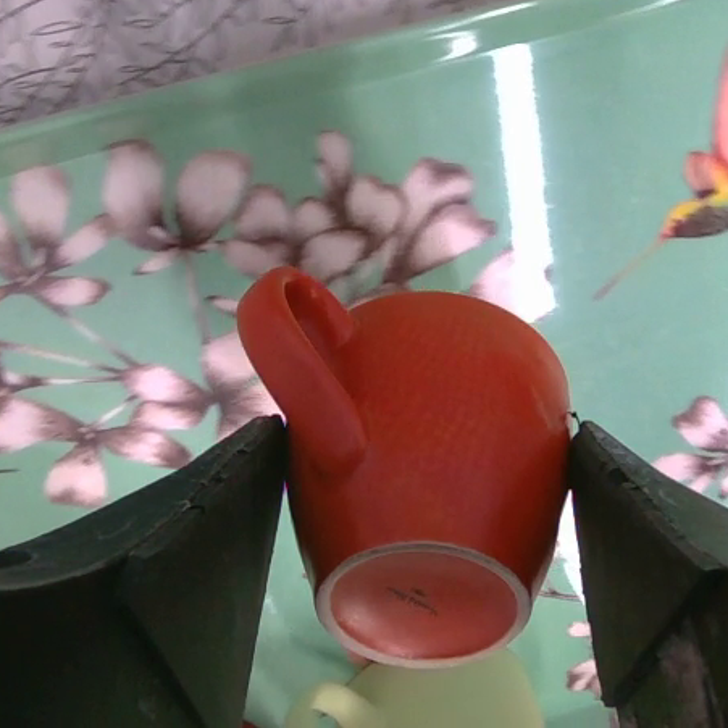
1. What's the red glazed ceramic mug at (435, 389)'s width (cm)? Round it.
Around 6 cm
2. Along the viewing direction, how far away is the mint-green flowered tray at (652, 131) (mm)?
Around 186 mm
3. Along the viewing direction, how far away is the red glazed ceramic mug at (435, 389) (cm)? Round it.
Around 12 cm
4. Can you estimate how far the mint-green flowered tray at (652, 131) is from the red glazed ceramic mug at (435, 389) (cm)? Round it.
Around 11 cm
